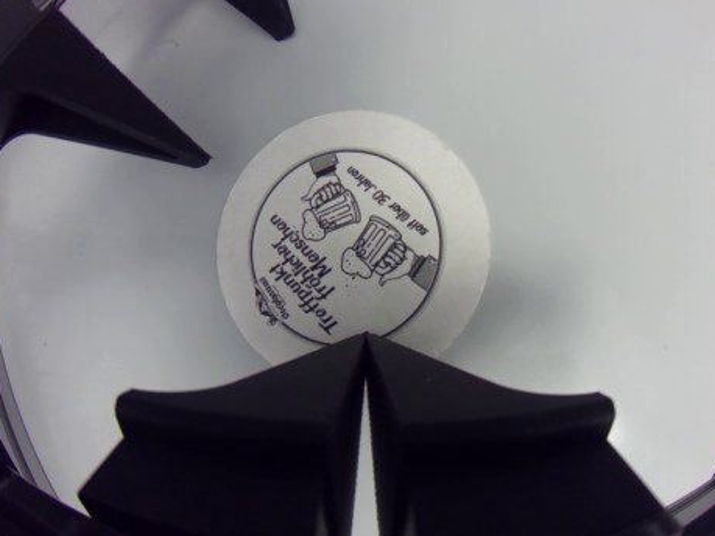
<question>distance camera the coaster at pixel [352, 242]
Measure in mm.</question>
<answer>124 mm</answer>
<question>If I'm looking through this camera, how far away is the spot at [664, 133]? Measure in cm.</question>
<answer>9 cm</answer>
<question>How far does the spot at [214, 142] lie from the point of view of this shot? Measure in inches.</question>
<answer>6 in</answer>
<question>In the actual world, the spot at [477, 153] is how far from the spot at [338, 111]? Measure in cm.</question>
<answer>5 cm</answer>
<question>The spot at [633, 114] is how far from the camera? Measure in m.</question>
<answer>0.10 m</answer>
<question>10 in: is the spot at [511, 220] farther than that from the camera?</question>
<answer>no</answer>
